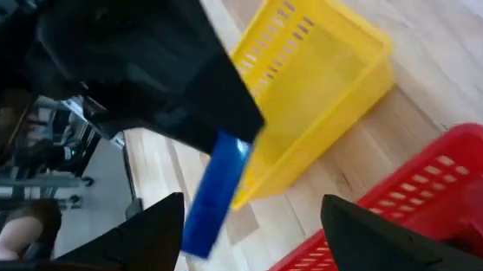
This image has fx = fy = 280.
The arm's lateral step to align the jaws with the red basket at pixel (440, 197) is 11.5 cm right.
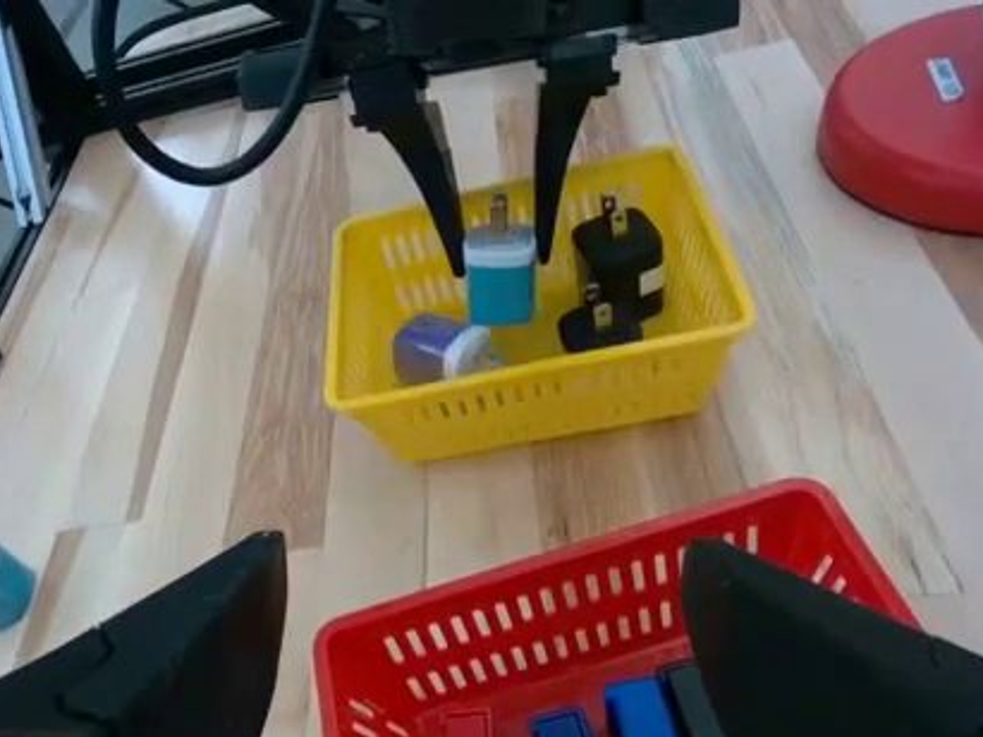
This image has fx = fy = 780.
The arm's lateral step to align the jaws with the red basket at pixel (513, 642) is 2.0 cm right.
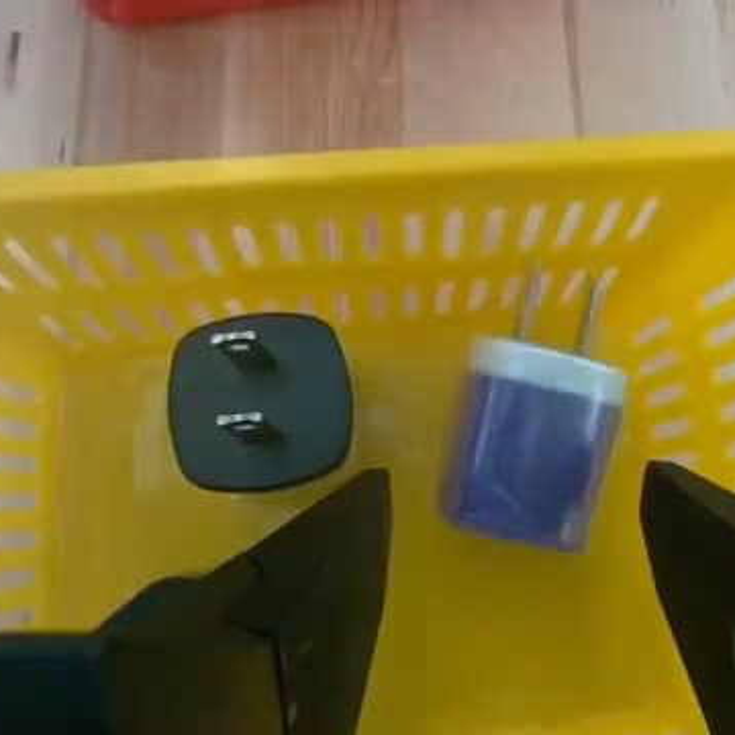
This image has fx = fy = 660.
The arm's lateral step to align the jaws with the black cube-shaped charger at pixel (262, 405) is 4.3 cm left.
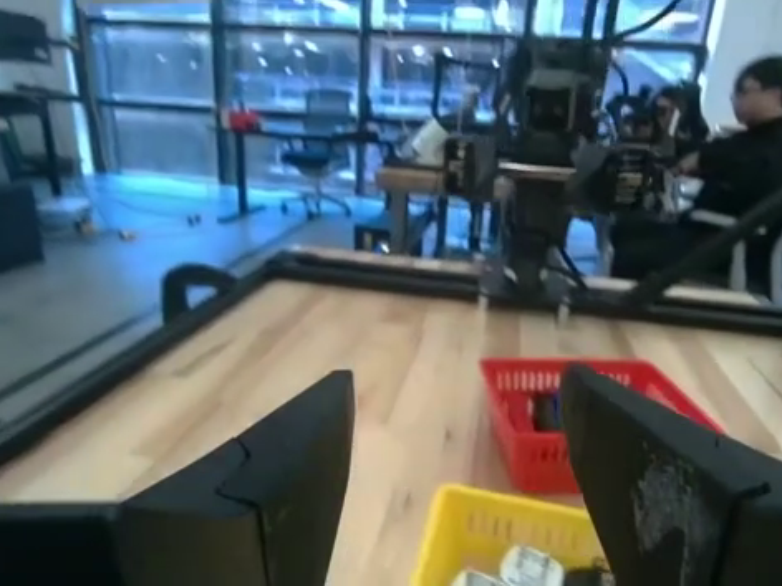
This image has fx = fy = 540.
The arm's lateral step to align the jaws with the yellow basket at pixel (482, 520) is 2.6 cm right.
